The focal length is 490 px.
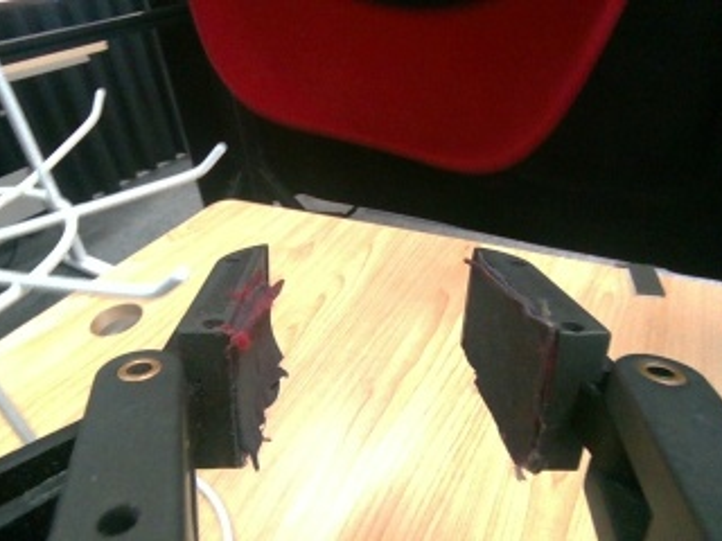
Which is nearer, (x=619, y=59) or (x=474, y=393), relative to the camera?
(x=474, y=393)

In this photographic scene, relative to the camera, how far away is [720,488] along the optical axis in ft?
0.176

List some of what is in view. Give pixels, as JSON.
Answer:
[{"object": "red cap", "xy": [411, 75]}]

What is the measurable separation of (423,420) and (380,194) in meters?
1.242

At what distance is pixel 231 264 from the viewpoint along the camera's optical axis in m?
0.096

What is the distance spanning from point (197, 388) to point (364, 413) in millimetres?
278

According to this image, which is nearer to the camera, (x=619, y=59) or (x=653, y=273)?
(x=653, y=273)

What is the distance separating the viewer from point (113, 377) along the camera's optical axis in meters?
0.065

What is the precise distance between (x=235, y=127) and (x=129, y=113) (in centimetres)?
110.9

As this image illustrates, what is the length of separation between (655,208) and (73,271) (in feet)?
5.855

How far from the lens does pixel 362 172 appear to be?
1.516 m

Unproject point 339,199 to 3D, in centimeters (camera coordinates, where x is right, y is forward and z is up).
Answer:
(-7.4, 163.6, 23.7)

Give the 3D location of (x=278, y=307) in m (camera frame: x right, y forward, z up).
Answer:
(-0.076, 0.447, -0.034)

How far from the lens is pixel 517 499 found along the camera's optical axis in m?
0.282

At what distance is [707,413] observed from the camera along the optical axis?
6.4cm

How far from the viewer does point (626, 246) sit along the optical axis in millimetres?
1197

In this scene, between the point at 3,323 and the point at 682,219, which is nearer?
the point at 682,219

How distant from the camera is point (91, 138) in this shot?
211.0 centimetres
